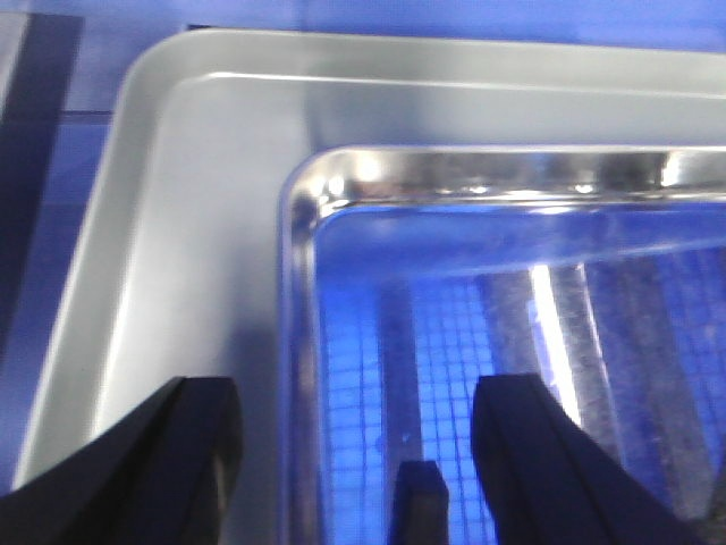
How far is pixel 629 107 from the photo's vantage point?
24.6 cm

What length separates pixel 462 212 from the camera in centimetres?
21.7

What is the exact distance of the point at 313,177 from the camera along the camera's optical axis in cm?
19.7

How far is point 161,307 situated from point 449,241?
10.6cm

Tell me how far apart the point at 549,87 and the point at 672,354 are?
4.59 inches

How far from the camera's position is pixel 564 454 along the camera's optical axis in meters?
0.080

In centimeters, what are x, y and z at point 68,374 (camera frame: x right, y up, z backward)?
(-7.9, -3.6, -15.8)

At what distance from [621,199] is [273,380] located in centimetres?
15.6

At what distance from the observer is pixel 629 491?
7.1 centimetres

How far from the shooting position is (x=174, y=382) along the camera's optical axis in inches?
4.03

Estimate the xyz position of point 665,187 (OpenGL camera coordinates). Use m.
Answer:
(0.128, 0.024, -0.230)

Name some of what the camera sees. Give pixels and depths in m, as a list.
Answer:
- shinier tray [475,328]: 0.201 m
- outer silver tray [170,261]: 0.192 m

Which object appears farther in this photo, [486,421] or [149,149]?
[149,149]

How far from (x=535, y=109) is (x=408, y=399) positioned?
13.3cm

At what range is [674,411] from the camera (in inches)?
7.92

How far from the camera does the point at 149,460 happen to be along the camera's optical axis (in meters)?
0.082

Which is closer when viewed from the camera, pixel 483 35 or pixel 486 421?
pixel 486 421

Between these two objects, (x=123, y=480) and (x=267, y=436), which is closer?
(x=123, y=480)
